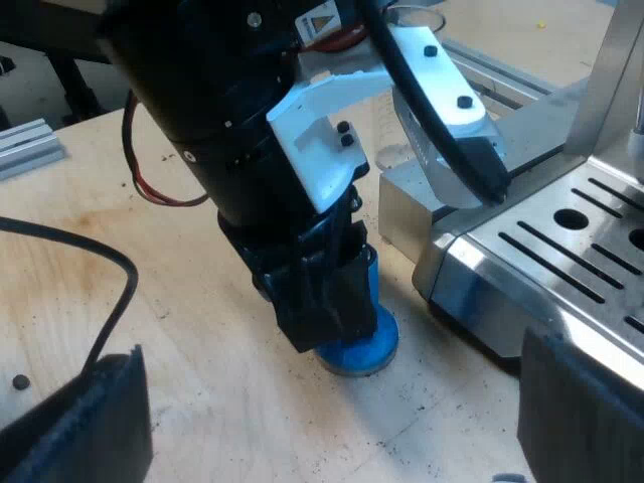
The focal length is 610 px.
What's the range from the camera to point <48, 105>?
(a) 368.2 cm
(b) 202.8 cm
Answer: b
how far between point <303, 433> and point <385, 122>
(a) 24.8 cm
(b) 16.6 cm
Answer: a
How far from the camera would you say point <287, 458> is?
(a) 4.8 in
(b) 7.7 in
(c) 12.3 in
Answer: c
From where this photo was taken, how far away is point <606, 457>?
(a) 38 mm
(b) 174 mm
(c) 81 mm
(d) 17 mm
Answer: c
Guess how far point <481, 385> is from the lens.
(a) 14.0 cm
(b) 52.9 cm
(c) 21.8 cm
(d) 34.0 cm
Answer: d
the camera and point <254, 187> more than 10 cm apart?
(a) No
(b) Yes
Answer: b
